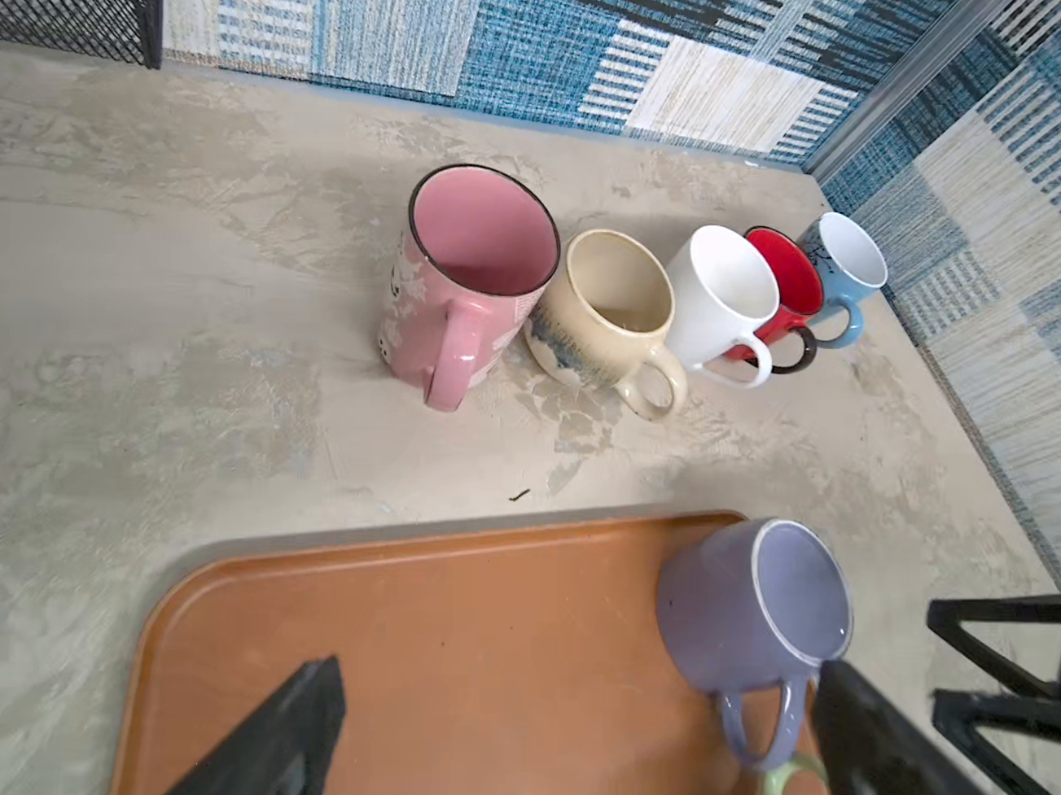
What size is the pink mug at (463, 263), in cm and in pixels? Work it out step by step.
Physical span ~ 13.8 cm
Edge pixels: (394, 375), (515, 180)
Span in the image = sqrt((515 - 394)**2 + (375 - 180)**2) = 229 px
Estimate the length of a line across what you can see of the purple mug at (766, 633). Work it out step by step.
Physical span ~ 11.1 cm
Edge pixels: (691, 684), (845, 582)
Span in the image = sqrt((845 - 691)**2 + (684 - 582)**2) = 185 px
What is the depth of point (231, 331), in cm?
33.1
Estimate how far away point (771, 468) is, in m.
0.47
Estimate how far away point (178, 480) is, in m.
0.28
